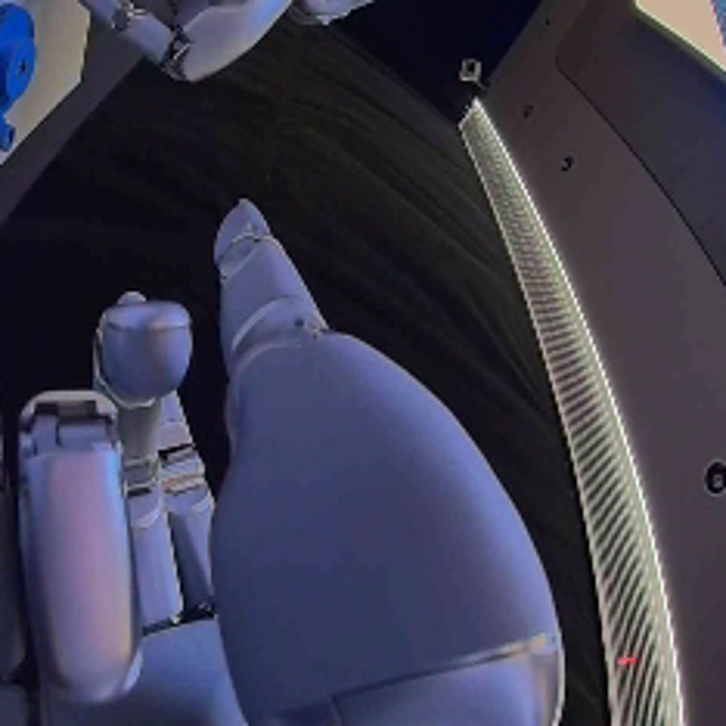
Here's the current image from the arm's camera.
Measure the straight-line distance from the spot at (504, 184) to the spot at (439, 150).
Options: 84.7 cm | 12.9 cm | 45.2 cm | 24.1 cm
45.2 cm
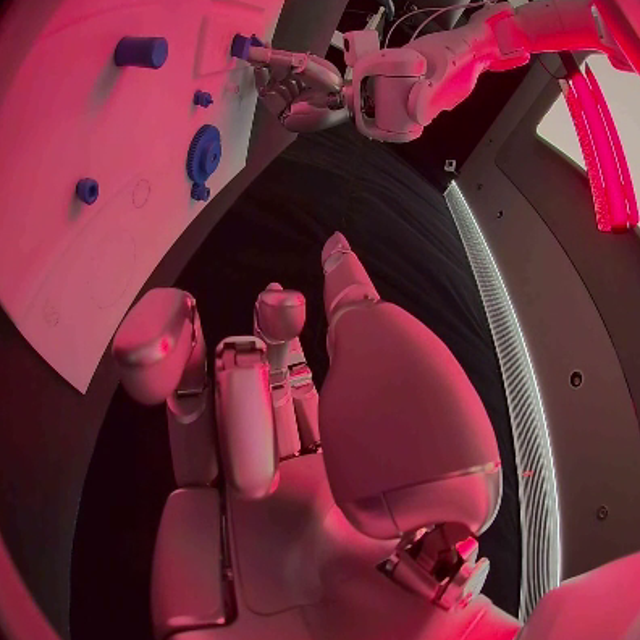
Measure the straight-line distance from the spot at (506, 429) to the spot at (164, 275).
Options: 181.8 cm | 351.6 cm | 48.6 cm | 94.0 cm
181.8 cm
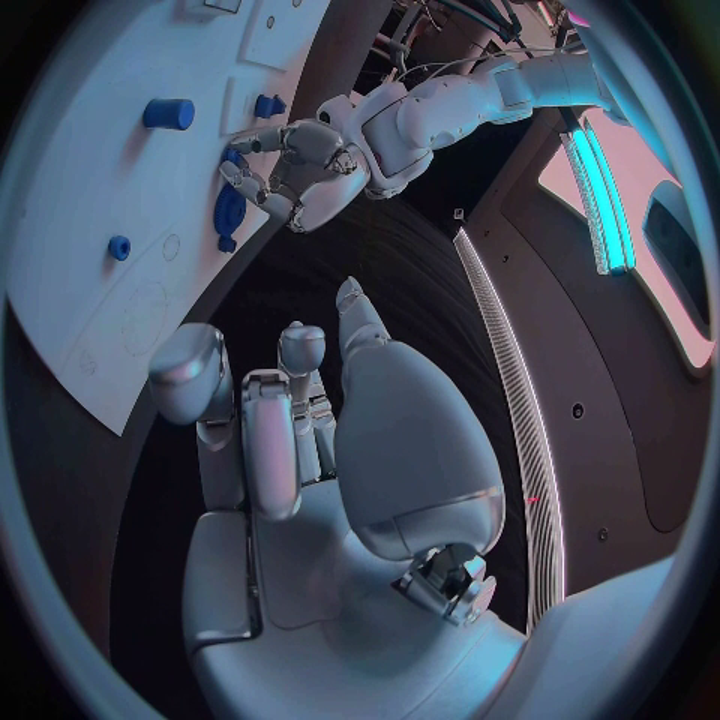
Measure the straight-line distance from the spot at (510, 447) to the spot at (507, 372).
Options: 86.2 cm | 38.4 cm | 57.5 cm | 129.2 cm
57.5 cm
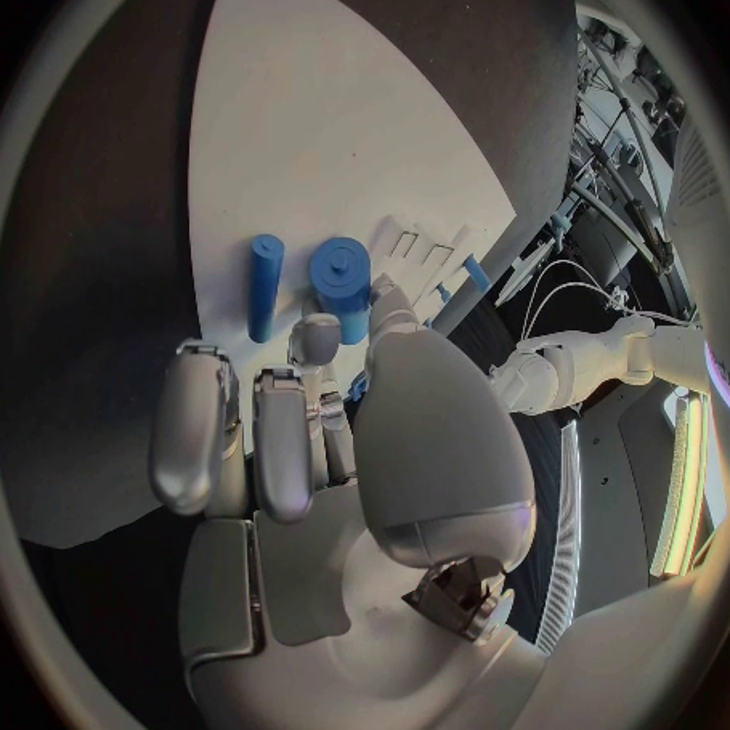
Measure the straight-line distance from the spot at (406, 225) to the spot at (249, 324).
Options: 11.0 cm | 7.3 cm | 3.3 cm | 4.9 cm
11.0 cm
